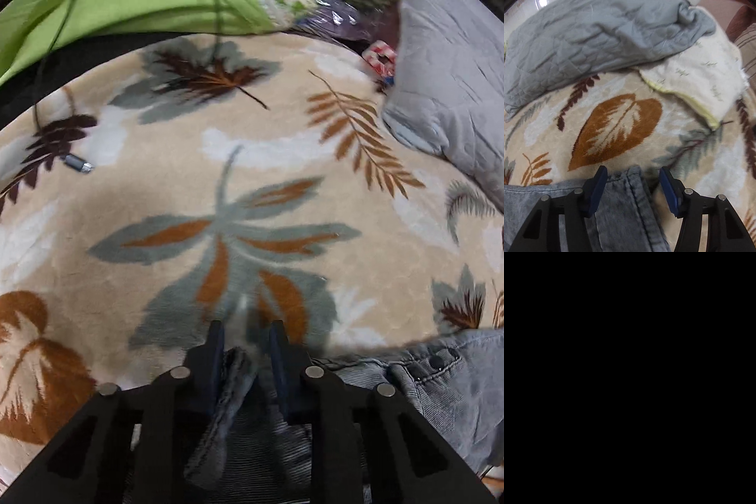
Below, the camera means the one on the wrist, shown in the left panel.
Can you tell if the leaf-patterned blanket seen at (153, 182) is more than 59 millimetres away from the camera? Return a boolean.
True
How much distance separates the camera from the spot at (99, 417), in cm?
4.8 centimetres.
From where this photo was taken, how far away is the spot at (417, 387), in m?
0.116 metres.
